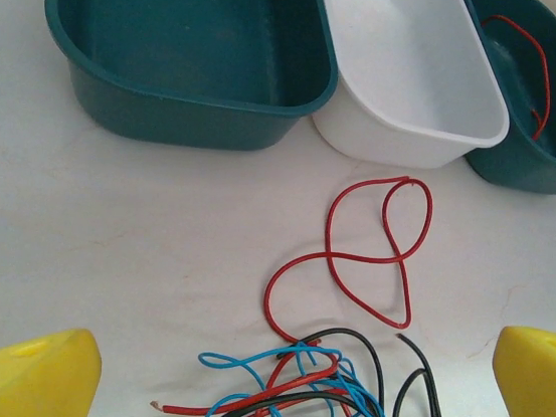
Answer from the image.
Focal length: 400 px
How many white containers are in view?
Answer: There is one white container.
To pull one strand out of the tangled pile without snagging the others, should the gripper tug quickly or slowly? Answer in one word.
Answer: Slowly
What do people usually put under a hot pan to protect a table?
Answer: A trivet or heatproof mat
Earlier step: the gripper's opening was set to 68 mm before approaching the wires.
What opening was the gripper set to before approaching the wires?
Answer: The gripper was set to an opening of 68 mm.
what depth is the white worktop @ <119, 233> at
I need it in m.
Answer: 0.224 m
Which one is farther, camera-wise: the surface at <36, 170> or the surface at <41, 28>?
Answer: The surface at <41, 28>
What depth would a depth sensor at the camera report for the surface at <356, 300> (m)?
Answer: 0.262 m
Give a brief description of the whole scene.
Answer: Plastic bins stand along the top of a pale surface, with a tangle of red, blue and black wires below them. A red wire also lies inside the bin on the right. Two yellow gripper fingertips show at the lower left and right edges.
